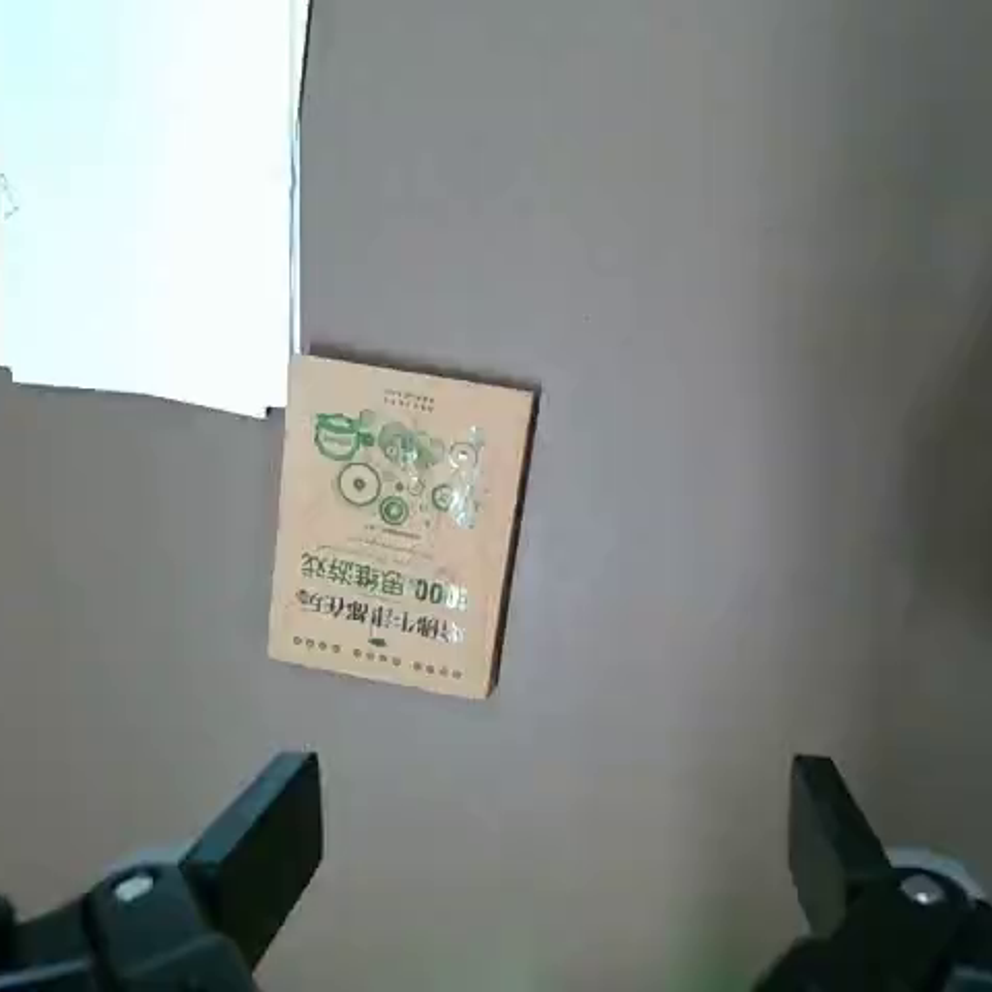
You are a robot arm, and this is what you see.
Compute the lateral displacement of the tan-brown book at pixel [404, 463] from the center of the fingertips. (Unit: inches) 5.5 in left.
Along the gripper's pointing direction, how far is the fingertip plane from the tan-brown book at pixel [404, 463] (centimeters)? Approx. 41.5 cm.
